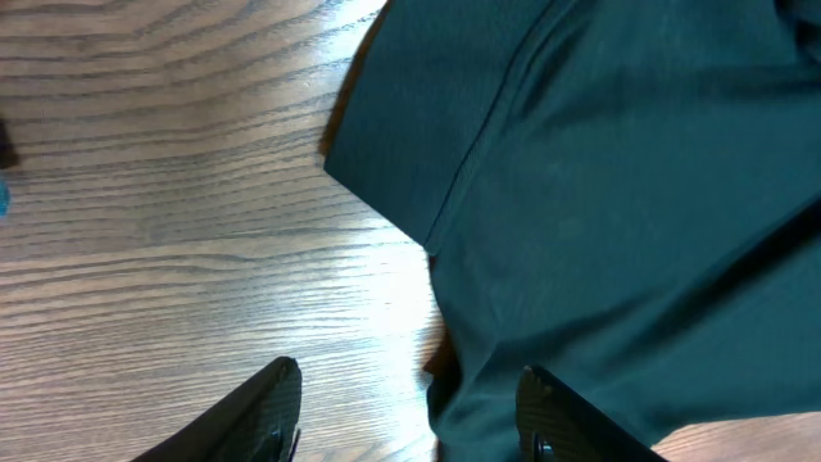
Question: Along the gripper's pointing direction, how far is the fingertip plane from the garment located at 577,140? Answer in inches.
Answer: 5.2 inches

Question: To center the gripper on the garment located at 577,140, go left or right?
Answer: right

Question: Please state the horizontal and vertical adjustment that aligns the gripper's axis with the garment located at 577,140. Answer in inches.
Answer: right: 3.2 inches, up: 0.9 inches

